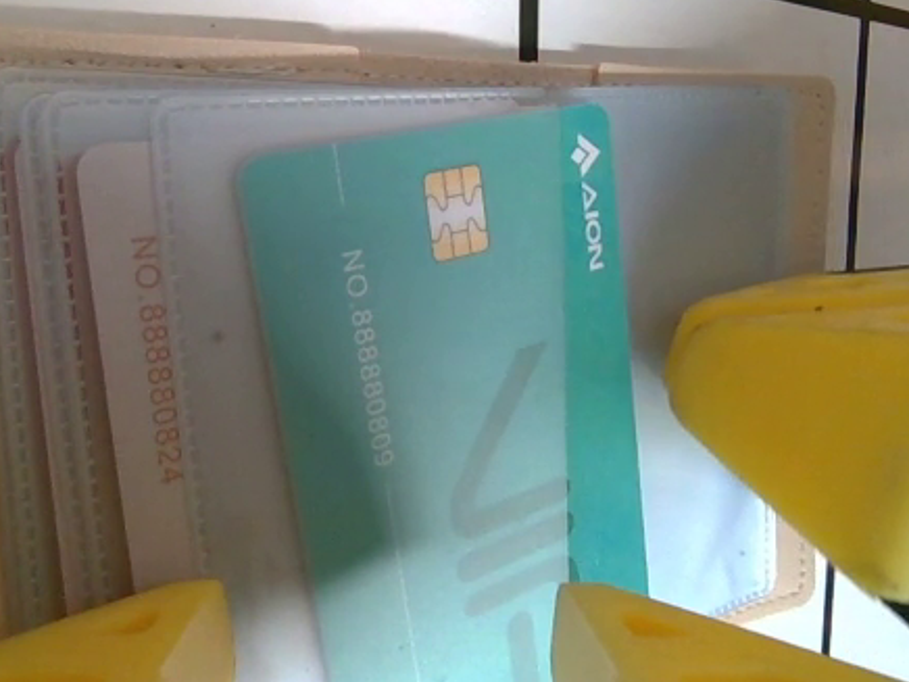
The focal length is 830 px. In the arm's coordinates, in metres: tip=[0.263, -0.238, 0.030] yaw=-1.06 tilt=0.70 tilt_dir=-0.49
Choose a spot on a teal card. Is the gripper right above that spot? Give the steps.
Teal card: pixel (445, 443)
Spot straight below the gripper: (331, 582)
Gap right in the image ≈ 0.016 m
Gap up in the image ≈ 0.016 m
Image right, in the arm's axes = (cos(yaw), sin(yaw)) = (cos(-1.06), sin(-1.06)) = (0.489, -0.872)
Image up, in the arm's axes = (-sin(yaw), cos(yaw)) = (0.872, 0.489)
Move = gap right · image right + gap up · image up = 0.016 · (0.489, -0.872) + 0.016 · (0.872, 0.489) = (0.022, -0.006) m
Goal = tip + move = (0.263, -0.238) + (0.022, -0.006) = (0.285, -0.244) m
Distance to move = √(0.022² + (-0.006)²) = 0.023 m
Lined up (within 0.02 m)? 0.023 ≥ 0.02, so no
